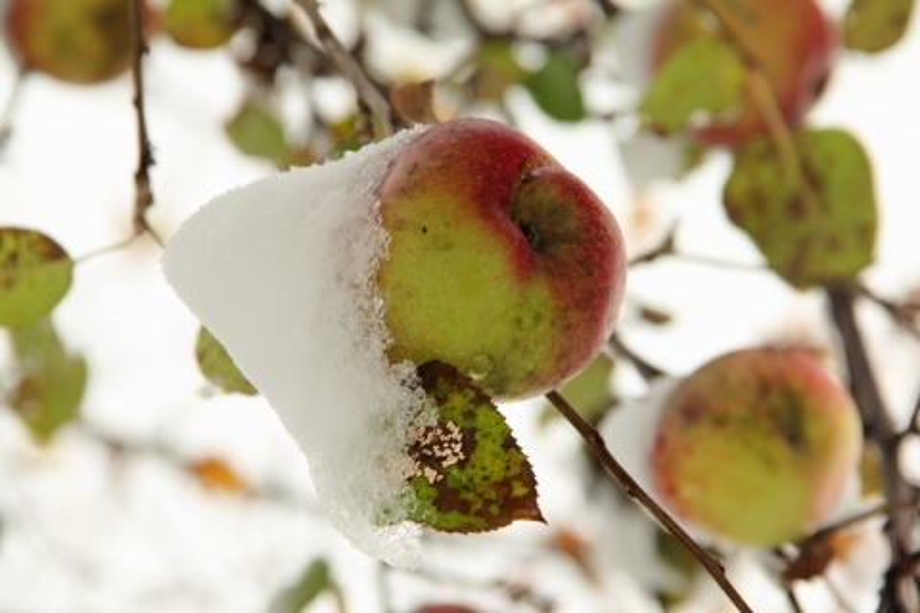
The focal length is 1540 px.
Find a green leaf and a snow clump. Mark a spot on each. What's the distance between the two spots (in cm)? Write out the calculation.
Green leaf: pixel (468, 460), depth ≈ 35.6 cm
Snow clump: pixel (313, 332), depth ≈ 36.8 cm
Gap across the image ≈ 4.7 cm
Depth gap = 36.8 − 35.6 = 1.2 cm
Distance = √(gap across the image² + depth gap²) = √(4.7² + 1.2²) = 4.9 cm
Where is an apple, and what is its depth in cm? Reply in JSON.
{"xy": [495, 259], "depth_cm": 36.2}
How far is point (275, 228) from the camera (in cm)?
37.7
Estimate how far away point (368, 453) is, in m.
0.36
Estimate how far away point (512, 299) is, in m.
0.36
